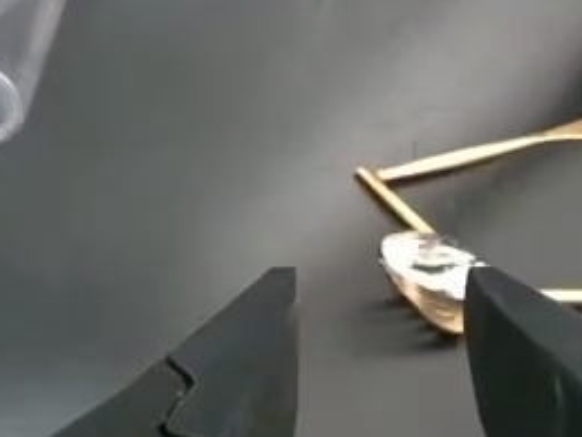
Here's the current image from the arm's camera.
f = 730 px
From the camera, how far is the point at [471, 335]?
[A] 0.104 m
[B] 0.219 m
[A]
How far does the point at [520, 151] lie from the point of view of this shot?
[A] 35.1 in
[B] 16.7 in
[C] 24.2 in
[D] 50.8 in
[B]
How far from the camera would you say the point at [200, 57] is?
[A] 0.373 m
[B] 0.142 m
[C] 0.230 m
[A]
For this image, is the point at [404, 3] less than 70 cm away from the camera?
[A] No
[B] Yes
[B]
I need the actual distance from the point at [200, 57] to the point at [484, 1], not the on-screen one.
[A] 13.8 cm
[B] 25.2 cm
[B]
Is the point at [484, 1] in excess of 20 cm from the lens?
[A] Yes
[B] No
[A]
